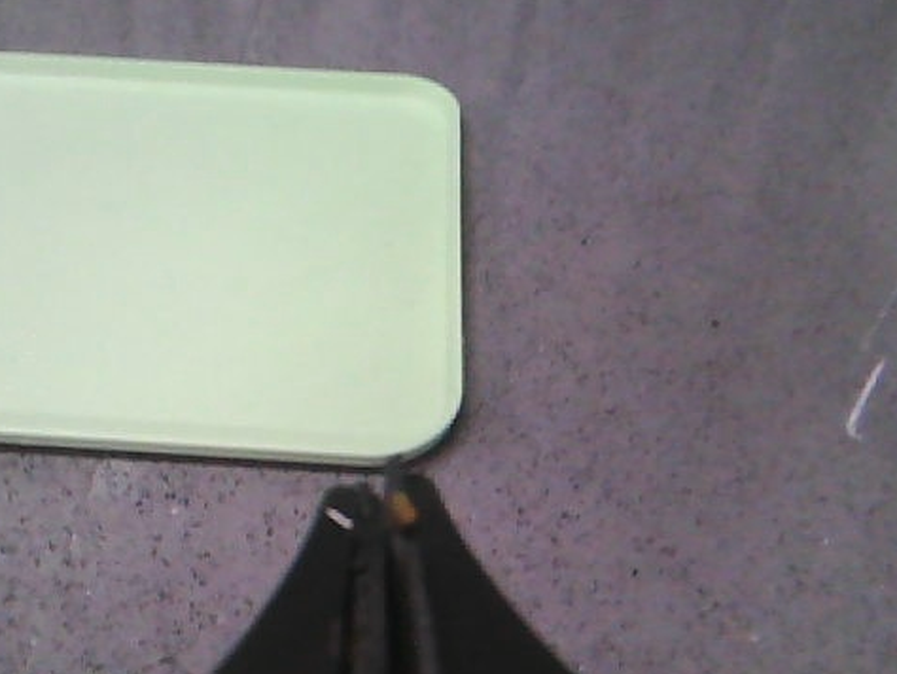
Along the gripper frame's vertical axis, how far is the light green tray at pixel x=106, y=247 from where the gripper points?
Down by 0.054 m.

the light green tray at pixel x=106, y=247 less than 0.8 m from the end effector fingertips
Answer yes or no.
Yes.

